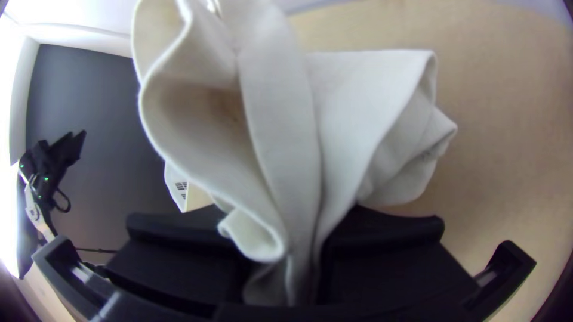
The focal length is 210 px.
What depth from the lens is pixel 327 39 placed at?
0.305 meters

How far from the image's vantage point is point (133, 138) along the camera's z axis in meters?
1.139

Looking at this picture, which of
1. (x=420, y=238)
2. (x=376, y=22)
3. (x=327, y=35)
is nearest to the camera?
(x=420, y=238)

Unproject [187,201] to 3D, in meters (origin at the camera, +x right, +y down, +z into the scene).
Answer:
(-0.395, 0.255, 0.715)

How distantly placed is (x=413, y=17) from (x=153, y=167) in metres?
1.570

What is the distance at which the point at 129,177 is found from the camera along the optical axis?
1092 mm

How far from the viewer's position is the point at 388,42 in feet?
0.752

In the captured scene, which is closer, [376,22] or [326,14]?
[376,22]

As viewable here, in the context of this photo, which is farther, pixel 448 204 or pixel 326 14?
pixel 326 14

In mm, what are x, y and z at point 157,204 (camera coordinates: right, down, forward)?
(-937, 494, 1216)

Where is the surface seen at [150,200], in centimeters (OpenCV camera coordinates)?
(-97.9, 45.7, 117.8)

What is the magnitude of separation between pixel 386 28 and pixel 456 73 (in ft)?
0.380

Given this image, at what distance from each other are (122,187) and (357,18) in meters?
1.557

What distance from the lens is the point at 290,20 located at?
37.6cm

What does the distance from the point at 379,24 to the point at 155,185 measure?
5.068ft

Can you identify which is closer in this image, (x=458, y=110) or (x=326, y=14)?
(x=458, y=110)

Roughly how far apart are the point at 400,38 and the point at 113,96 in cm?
157.3

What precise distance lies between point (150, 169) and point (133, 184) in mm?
177

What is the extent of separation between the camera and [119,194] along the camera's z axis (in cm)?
101.2

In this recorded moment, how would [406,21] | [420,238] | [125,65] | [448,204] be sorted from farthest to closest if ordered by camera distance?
[125,65] > [406,21] > [448,204] > [420,238]

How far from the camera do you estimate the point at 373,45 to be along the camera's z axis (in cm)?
24.5

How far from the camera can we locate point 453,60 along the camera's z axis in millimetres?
165

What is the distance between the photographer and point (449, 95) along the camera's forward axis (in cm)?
17.0
